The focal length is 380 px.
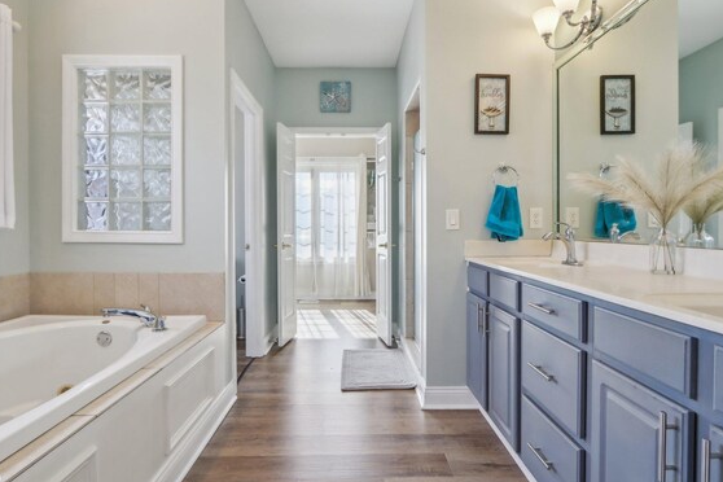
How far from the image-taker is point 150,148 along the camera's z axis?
7.08 feet

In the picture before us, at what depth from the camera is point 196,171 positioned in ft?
6.91

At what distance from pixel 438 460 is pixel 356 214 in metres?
3.78

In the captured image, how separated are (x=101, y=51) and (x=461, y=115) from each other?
6.76 feet

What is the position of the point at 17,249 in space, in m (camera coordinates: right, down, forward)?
(-1.85, 0.04, 2.04)

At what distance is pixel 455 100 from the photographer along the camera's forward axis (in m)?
2.17

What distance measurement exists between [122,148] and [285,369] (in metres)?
1.82

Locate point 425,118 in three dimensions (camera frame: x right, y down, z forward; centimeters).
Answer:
(38, -72, 221)

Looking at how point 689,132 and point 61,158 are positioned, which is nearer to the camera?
point 689,132

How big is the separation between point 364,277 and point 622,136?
12.7ft

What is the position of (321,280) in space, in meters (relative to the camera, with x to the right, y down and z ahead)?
(-0.56, 0.56, 5.41)

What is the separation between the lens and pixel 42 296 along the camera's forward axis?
2.12 metres

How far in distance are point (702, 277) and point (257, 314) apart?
2677 millimetres

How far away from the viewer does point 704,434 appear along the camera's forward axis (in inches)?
31.1

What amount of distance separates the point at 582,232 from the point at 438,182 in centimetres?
80

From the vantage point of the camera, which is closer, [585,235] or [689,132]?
[689,132]

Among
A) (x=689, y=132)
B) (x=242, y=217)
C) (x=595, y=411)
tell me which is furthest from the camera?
(x=242, y=217)

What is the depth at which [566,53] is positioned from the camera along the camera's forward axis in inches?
81.7

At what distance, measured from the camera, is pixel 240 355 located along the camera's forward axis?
314 centimetres

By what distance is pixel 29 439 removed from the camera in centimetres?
96

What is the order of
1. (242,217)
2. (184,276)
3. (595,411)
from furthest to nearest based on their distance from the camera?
(242,217)
(184,276)
(595,411)

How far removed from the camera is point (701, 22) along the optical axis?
1358 mm

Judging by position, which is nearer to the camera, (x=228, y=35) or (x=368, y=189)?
(x=228, y=35)
